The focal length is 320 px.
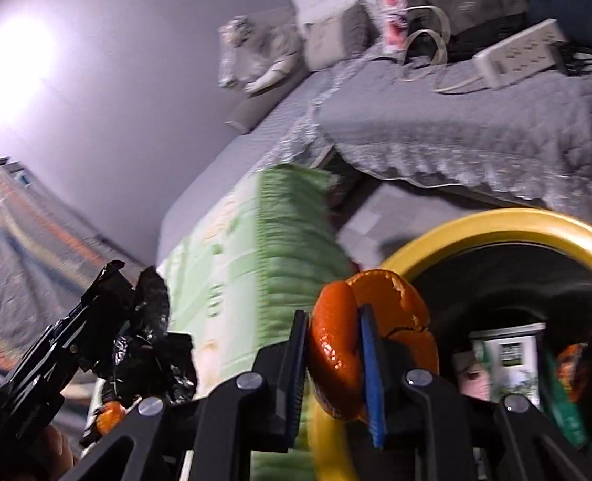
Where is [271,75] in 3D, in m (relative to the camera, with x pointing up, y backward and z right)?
(0.978, -1.739, -0.168)

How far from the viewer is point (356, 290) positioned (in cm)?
12.9

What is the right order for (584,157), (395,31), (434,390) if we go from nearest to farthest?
1. (434,390)
2. (584,157)
3. (395,31)

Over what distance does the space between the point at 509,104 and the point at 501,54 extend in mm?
102

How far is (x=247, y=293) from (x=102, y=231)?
79.69 inches

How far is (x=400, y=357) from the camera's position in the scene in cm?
8.6

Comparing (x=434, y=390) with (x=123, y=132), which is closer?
(x=434, y=390)

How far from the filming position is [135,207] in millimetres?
1998

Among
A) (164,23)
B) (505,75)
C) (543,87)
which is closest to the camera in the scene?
(543,87)

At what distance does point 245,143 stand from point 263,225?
125.7cm

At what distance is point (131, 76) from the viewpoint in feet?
5.575

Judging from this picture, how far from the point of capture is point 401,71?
83.4 cm

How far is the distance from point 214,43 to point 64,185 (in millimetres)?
1381

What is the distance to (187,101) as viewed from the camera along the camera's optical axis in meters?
1.895

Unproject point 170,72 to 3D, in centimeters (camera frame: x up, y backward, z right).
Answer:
(107.9, -178.7, -84.7)

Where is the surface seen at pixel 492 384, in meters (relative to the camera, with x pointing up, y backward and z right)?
(-0.153, -0.268, 0.202)

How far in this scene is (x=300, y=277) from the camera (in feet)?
1.387

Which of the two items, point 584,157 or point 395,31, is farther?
point 395,31

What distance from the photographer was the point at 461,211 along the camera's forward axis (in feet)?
3.054

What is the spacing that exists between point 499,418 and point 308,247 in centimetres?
44.1

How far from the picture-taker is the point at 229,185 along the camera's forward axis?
1334 millimetres

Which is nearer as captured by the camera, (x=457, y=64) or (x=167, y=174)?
(x=457, y=64)

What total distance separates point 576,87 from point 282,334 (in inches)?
22.87
